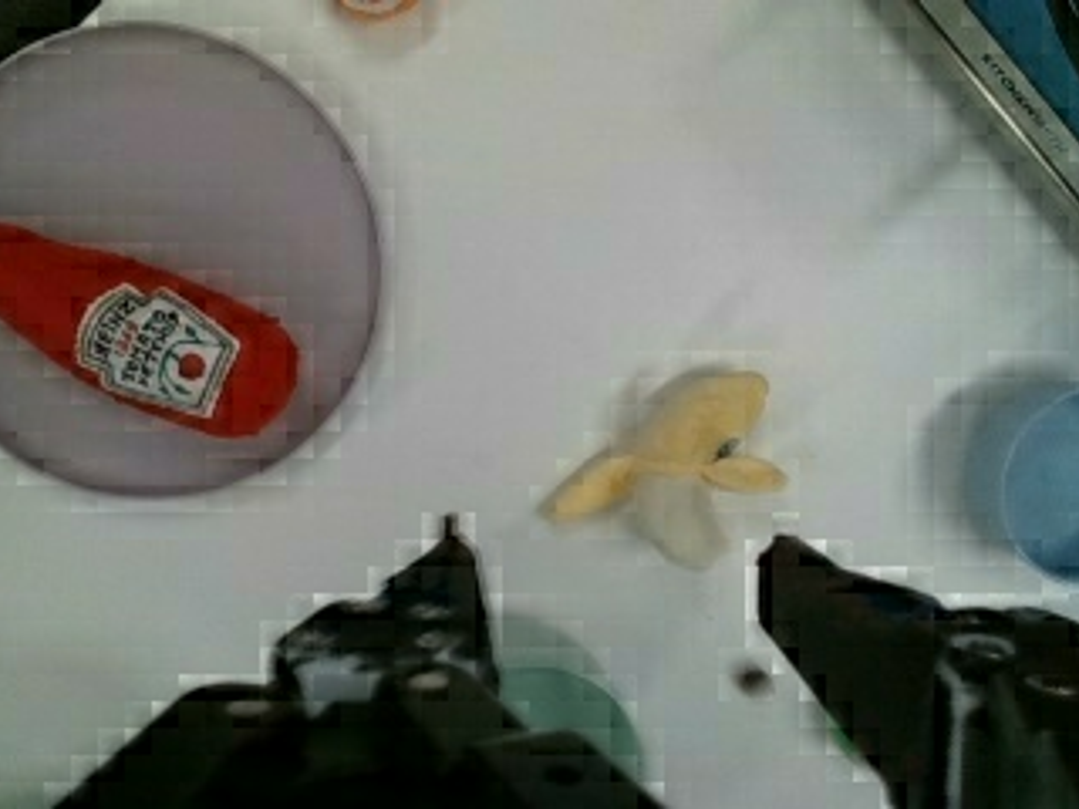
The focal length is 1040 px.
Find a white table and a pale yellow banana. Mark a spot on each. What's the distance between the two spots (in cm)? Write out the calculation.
White table: pixel (537, 254), depth: about 57.5 cm
Pale yellow banana: pixel (679, 446), depth: about 57.0 cm
Offset across the image: about 13.1 cm
Depth offset = 57.5 - 57.0 = 0.5 cm
Distance = sqrt(offset across the image^2 + depth offset^2) = sqrt(13.1^2 + 0.5^2) = 13.1 cm
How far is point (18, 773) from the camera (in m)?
0.564
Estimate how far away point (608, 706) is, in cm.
56.8
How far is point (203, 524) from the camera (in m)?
0.570
